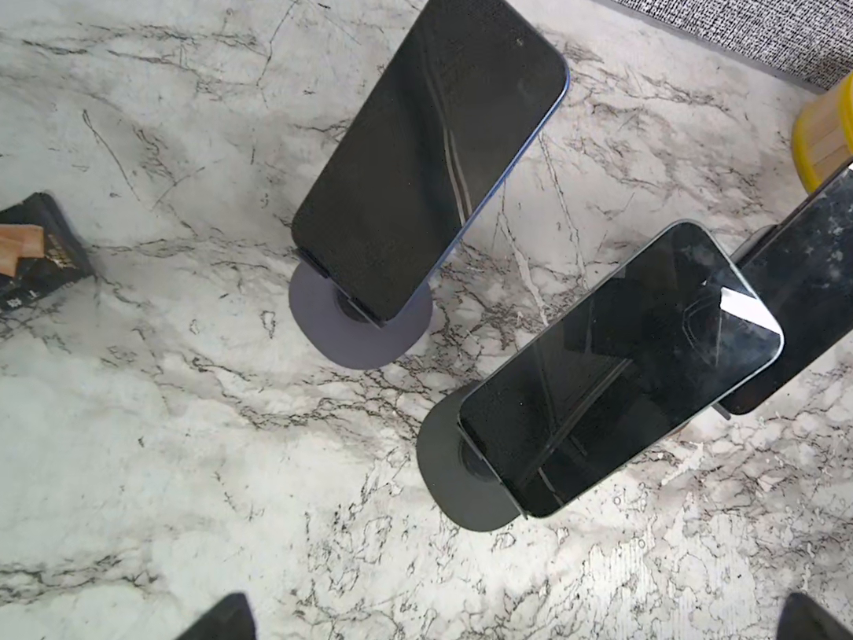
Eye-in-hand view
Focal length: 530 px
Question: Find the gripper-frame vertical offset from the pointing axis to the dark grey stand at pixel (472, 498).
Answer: Move 0.143 m down.

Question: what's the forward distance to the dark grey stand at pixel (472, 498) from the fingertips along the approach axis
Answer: The dark grey stand at pixel (472, 498): 0.173 m.

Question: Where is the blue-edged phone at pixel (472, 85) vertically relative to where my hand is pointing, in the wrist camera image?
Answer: Offset is 0.069 m up.

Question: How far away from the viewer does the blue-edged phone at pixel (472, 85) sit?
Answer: 0.231 m, roughly.

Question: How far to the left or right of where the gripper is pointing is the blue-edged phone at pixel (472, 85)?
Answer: From here, 0.015 m left.

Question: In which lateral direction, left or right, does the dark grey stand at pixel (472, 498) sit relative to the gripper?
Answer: Looks like left.

